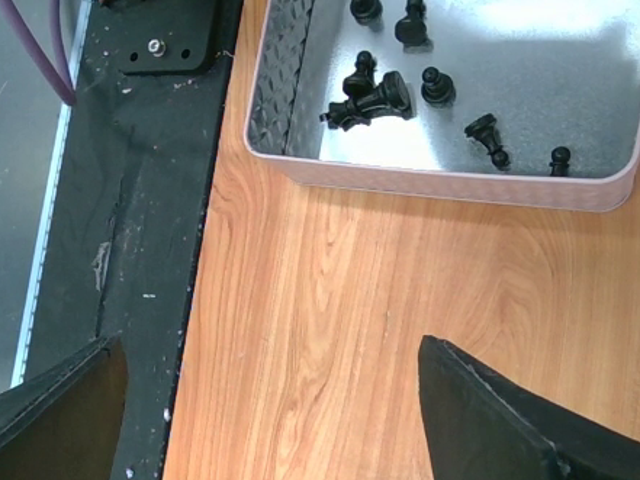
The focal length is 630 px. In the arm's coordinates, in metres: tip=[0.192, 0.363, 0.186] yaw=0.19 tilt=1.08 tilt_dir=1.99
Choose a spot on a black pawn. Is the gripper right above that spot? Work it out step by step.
Black pawn: at (437, 81)
Where the gripper would land: (405, 366)
Error right in the image ≈ 0.026 m
Error up in the image ≈ 0.132 m
Image right, in the arm's axes = (cos(yaw), sin(yaw)) = (cos(0.19), sin(0.19)) = (0.982, 0.189)
Image up, in the arm's axes = (-sin(yaw), cos(yaw)) = (-0.189, 0.982)
Move = error right × image right + error up × image up = 0.026 × (0.982, 0.189) + 0.132 × (-0.189, 0.982) = (0.001, 0.135) m
Target = tip + move = (0.192, 0.363) + (0.001, 0.135) = (0.193, 0.498) m
Distance to move = √(0.001² + 0.135²) = 0.135 m
Lined up (within 0.02 m)? 0.135 ≥ 0.02, so no
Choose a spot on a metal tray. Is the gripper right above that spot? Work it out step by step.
Metal tray: at (544, 22)
Where the gripper would land: (405, 366)
Error right in the image ≈ 0.076 m
Error up in the image ≈ 0.160 m
Image right, in the arm's axes = (cos(yaw), sin(yaw)) = (cos(0.19), sin(0.19)) = (0.982, 0.189)
Image up, in the arm's axes = (-sin(yaw), cos(yaw)) = (-0.189, 0.982)
Move = error right × image right + error up × image up = 0.076 × (0.982, 0.189) + 0.160 × (-0.189, 0.982) = (0.044, 0.171) m
Target = tip + move = (0.192, 0.363) + (0.044, 0.171) = (0.236, 0.534) m
Distance to move = √(0.044² + 0.171²) = 0.177 m
Lined up (within 0.02 m)? 0.177 ≥ 0.02, so no
